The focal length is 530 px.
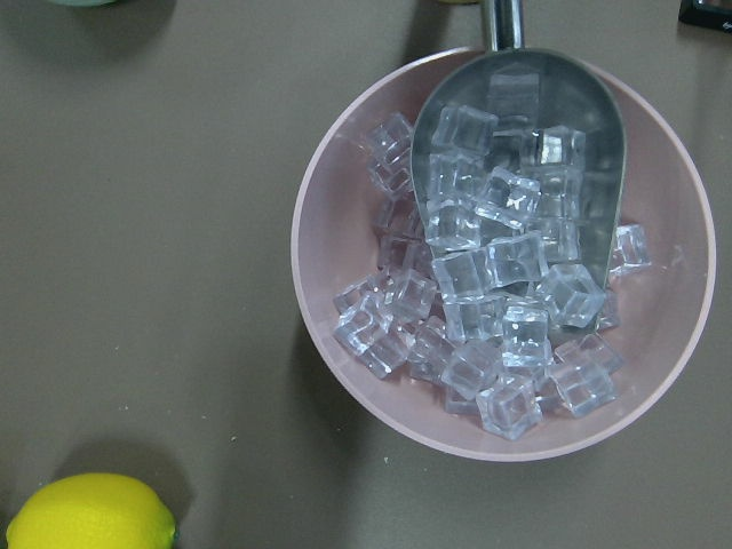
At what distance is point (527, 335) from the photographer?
260 mm

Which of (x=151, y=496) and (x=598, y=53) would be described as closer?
(x=151, y=496)

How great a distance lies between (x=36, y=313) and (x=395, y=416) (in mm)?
262

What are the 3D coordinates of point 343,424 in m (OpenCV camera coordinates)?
(-0.015, 0.098, 0.342)

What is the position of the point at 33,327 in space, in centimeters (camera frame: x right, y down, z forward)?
(-22.5, 3.7, 35.6)

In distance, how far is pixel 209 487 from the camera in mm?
341

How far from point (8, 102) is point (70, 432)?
0.771 ft

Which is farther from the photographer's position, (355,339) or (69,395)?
(69,395)

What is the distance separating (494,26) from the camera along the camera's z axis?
0.793ft

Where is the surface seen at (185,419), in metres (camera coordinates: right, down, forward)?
(-0.119, 0.096, 0.346)

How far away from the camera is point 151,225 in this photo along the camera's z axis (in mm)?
360

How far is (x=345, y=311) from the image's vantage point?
0.290 m

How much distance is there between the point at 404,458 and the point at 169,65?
31.2 centimetres

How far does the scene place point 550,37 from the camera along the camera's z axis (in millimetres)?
365

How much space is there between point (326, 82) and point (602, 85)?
0.192 m

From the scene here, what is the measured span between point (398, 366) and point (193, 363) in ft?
0.476

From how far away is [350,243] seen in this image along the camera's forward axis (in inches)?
12.60

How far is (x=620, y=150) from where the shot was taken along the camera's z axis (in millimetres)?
242

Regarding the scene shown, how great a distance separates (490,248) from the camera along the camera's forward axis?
25.9 centimetres

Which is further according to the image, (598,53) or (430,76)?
(598,53)

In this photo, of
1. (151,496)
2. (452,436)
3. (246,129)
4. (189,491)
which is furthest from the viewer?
(246,129)

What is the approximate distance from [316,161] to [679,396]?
0.893 ft

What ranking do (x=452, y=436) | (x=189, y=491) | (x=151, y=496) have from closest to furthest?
(x=452, y=436) → (x=151, y=496) → (x=189, y=491)
